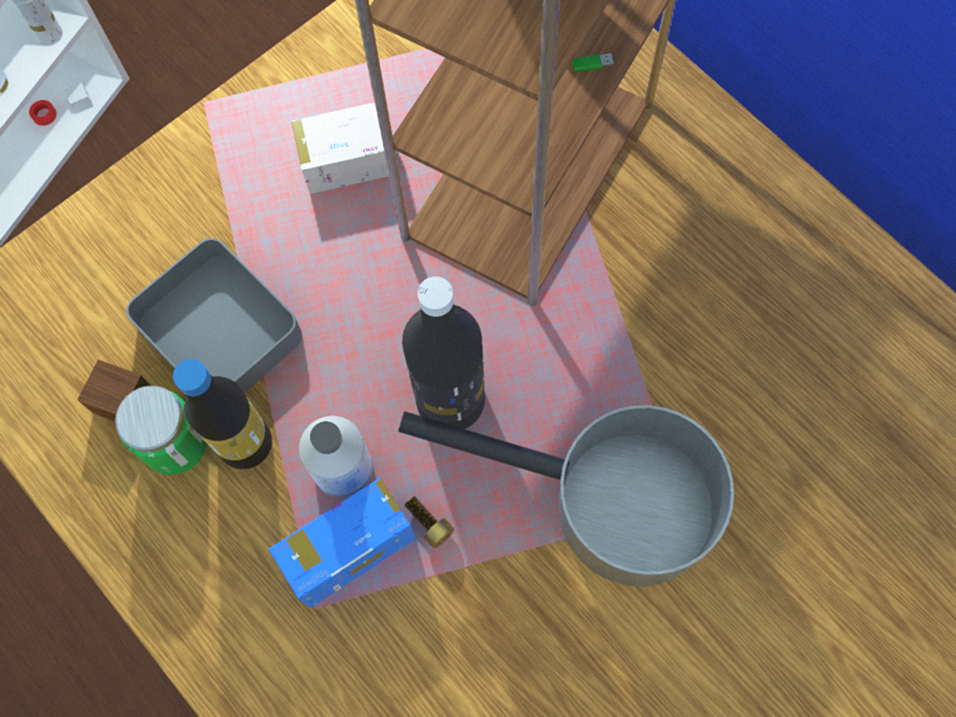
Input: How much distance separates the camera from the bottle at (444,357)?
Output: 104.1 centimeters
Input: What distance is the jar at (159,430) from the camera at?
Output: 113.9 centimeters
Input: Please tell me the depth of the bolt at (430,524) as seen from the camera.
Output: 118.2 centimeters
Input: In this picture, how far from the camera is pixel (626,414)?
Output: 115.5 centimeters
Input: Say the depth of pixel (152,458).
Output: 115.7 centimeters
Input: If I'm looking through this camera, how far away is the plug at (592,63)?
Output: 113.2 centimeters
Input: Say whether pixel (801,457) sits closer to the lens than pixel (465,342) does. (yes/no)
Output: no
